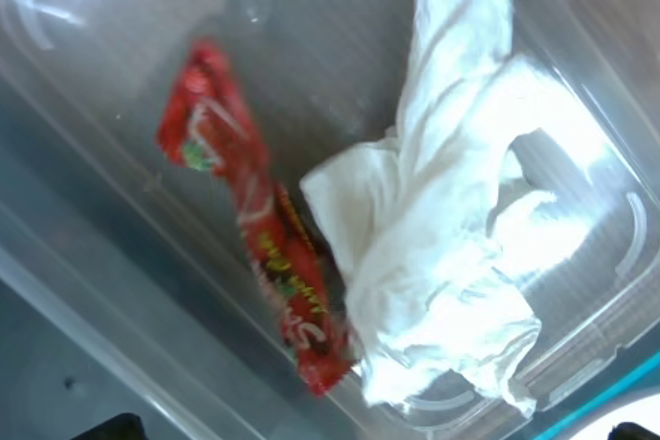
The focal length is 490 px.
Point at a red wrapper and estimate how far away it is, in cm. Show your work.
Position in the image: (208, 136)
Edges: (180, 74), (325, 389)
Size in the image = sqrt((325 - 180)^2 + (389 - 74)^2) = 347 px
Physical size ≈ 13.4 cm
Depth = focal length * physical size / size in the image = 490 * 13.4 / 347 = 18.9 cm
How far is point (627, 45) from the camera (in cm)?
20.6
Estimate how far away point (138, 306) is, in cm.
23.4
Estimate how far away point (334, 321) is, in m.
0.19
